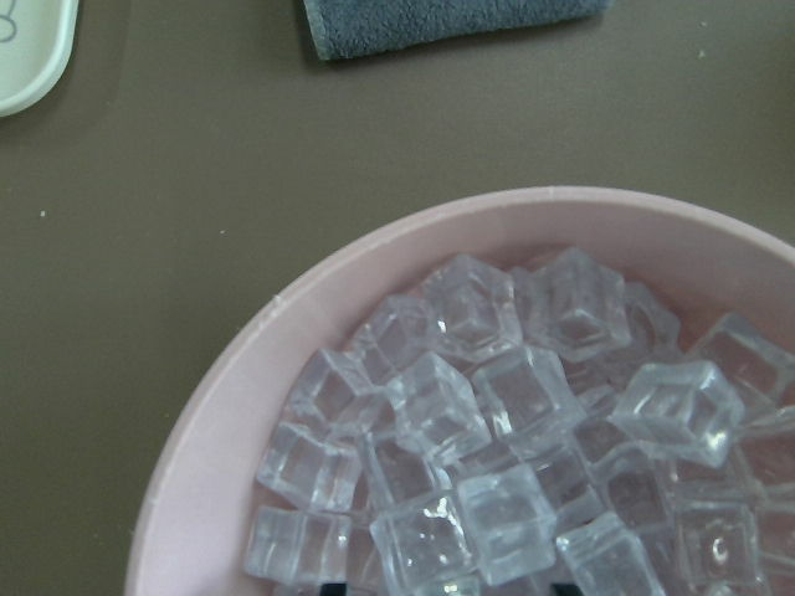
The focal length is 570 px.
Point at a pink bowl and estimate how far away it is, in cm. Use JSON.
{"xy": [708, 261], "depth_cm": 14.1}
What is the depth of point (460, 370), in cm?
16.8
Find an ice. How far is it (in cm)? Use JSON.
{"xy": [680, 409], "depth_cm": 16.1}
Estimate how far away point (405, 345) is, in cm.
16.6
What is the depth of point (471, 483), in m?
0.169
